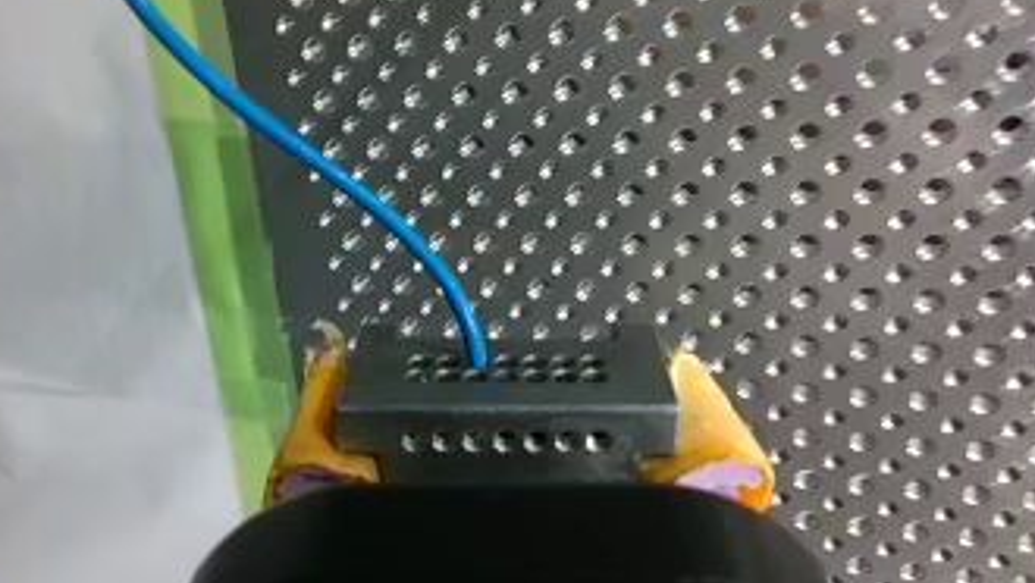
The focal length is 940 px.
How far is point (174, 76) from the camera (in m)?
0.39
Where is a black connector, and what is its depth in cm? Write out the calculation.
Pixel: (512, 421)
Endpoints: (340, 402), (675, 402)
Span in pixels = 675 − 340 = 335 px
True span ≈ 4.0 cm
Depth = focal length × true span / span in pixels = 940 × 4.0 / 335 = 11.2 cm
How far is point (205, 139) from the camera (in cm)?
40.0
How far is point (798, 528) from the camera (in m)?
0.39
